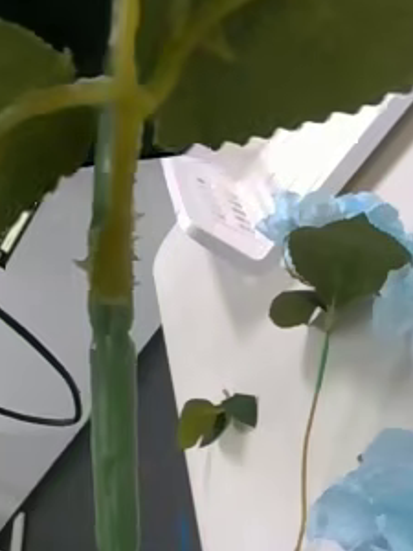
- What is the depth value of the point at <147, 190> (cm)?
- 265 cm.
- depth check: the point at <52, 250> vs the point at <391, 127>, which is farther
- The point at <52, 250>.
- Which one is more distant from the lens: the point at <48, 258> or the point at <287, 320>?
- The point at <48, 258>.
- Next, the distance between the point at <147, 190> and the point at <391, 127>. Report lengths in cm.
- 195 cm.
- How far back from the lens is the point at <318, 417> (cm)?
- 62 cm.
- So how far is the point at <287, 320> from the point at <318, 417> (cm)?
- 9 cm.
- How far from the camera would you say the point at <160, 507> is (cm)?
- 233 cm.
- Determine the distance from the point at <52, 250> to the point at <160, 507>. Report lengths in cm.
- 102 cm.
